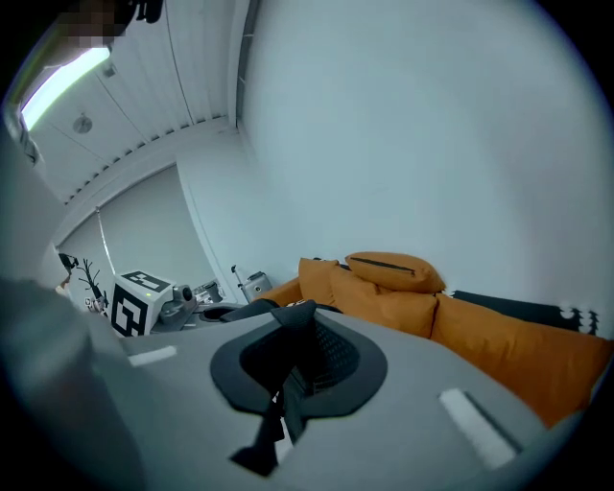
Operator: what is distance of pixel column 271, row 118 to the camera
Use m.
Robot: Maybe 0.974 m.
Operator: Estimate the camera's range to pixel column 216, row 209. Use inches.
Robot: Close to 70.8 in.
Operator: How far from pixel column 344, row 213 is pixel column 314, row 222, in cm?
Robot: Best guess: 33.5 cm.
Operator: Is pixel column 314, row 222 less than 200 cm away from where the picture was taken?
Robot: Yes.
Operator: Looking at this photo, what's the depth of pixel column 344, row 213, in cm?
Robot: I'd say 73.6 cm.
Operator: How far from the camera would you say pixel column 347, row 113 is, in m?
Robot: The camera is 0.460 m from pixel column 347, row 113.
